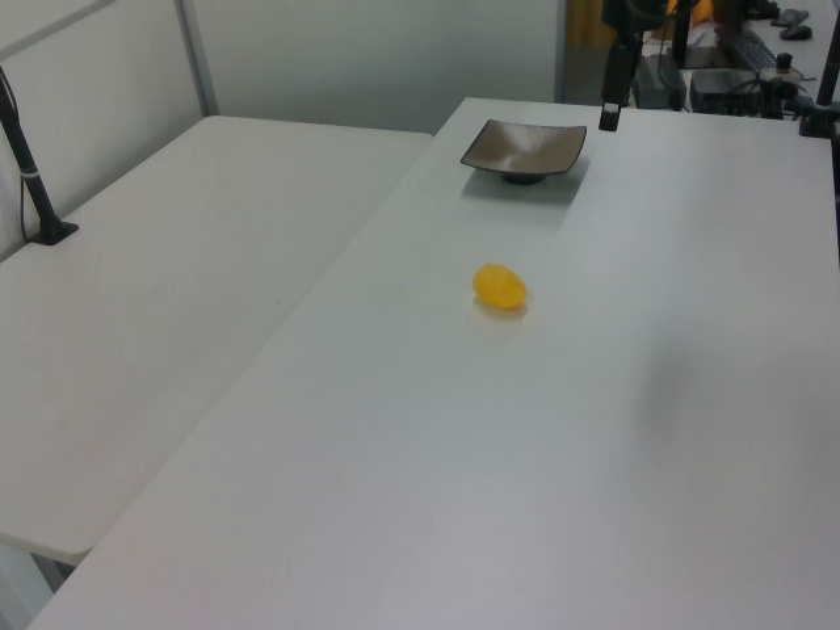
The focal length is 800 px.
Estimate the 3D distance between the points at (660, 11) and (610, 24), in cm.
5.6
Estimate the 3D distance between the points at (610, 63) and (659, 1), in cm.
8.5
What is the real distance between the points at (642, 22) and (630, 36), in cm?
1.8
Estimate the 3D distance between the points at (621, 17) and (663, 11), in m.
0.049
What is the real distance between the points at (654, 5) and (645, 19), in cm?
1.6
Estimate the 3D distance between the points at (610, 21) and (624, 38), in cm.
2.5
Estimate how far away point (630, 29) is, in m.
0.913
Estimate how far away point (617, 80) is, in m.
0.946
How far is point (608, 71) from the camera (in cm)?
91.3
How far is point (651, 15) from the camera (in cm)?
90.5
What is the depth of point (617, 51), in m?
0.902
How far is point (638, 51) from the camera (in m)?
0.940
